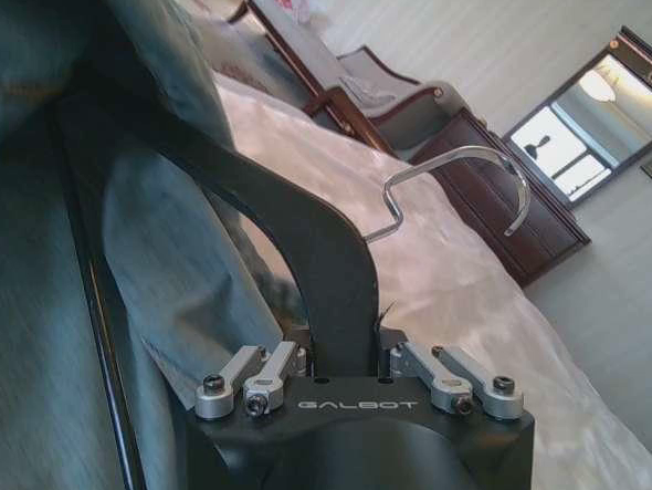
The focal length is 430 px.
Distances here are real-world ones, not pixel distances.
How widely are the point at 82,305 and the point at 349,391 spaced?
7.59 inches

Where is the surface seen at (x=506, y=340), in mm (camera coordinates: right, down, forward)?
(365, 192, 875)

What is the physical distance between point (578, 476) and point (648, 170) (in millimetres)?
2795

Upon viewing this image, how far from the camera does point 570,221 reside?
8.490 ft

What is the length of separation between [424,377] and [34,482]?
0.19 m

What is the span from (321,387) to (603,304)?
11.020 ft

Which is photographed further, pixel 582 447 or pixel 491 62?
pixel 491 62

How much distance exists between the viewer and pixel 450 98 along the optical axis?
9.097ft

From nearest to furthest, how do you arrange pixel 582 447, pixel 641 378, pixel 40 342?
pixel 40 342 < pixel 582 447 < pixel 641 378

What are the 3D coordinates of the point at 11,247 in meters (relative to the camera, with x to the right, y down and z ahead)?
(-0.184, 0.001, 0.248)

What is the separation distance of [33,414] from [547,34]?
3667 millimetres

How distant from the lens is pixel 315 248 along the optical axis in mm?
200

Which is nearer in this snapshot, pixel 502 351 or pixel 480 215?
pixel 502 351

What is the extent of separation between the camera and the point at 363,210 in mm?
783

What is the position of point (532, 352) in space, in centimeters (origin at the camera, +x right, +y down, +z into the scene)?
(45.5, 23.7, 95.5)

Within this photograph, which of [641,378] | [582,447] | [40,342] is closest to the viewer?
[40,342]

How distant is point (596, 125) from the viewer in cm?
287.1

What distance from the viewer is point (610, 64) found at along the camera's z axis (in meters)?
2.81

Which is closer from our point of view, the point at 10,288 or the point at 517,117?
the point at 10,288

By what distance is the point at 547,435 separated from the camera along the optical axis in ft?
2.29

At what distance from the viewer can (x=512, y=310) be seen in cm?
107.2

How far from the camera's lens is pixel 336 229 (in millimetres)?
203

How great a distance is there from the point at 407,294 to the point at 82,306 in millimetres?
461
